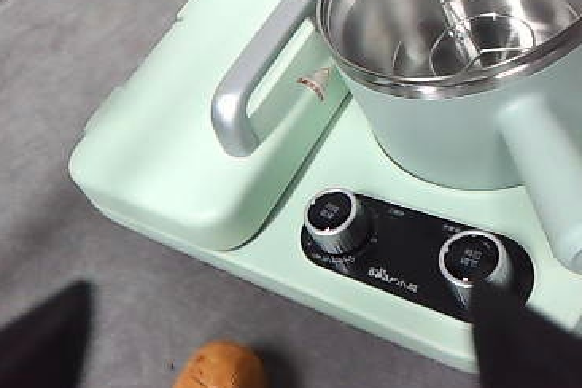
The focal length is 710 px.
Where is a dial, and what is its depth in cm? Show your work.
Pixel: (336, 218)
Edges: (318, 194), (354, 248)
Size in pixels = √((354 - 318)² + (248 - 194)²) = 65 px
Real size ≈ 3.7 cm
Depth = focal length × real size / size in pixels = 710 × 3.7 / 65 = 40.4 cm
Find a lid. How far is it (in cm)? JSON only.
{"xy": [446, 10], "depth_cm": 39.5}
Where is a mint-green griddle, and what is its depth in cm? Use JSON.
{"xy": [153, 166], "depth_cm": 46.6}
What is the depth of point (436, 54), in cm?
40.1
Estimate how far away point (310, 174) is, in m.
0.45
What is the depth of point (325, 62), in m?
0.47
